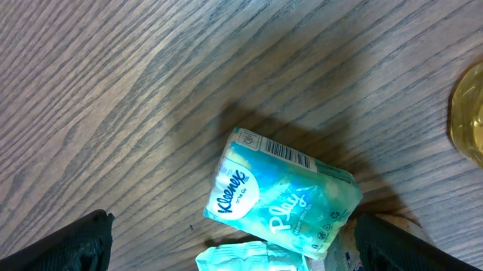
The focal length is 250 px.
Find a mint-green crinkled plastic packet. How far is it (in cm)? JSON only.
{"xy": [284, 196], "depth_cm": 11.9}
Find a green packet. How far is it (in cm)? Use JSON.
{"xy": [257, 255], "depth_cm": 18.3}
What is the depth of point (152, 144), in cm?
16.1
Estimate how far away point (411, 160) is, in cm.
13.8
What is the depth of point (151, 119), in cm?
15.4
